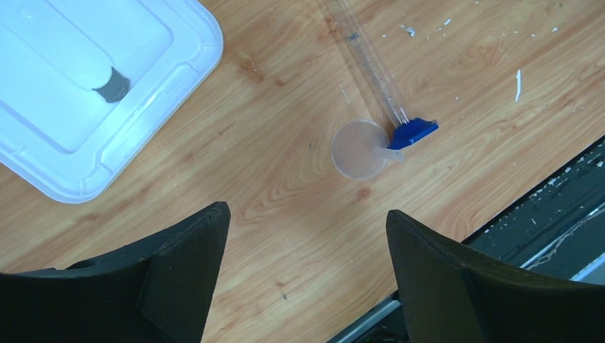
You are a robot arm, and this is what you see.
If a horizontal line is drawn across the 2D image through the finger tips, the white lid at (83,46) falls above it.
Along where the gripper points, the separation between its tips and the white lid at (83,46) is 18 centimetres.
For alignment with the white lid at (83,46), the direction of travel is left.
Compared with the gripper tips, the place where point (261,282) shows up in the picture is lower.
